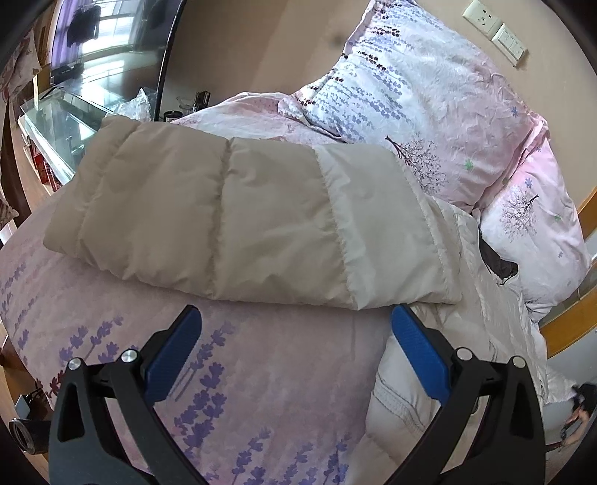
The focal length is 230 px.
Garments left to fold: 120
Q1. What is the depth value of the padded jacket @ <238, 220>?
A1. 15 centimetres.

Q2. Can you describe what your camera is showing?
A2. My open gripper is over a bed with a pale lavender floral sheet, where a cream padded jacket is spread out in front of floral pillows.

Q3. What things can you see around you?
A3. I can see a padded jacket, a bed with a floral sheet, pillows, a screen, a glass-topped stand, wall sockets and my gripper fingers.

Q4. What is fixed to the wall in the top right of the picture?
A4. White electrical sockets

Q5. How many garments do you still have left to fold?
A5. 120 garments

Q6. If I drew a straight line from the padded jacket @ <238, 220> to the bed @ <261, 373>, how long would it be?
A6. 10 centimetres.

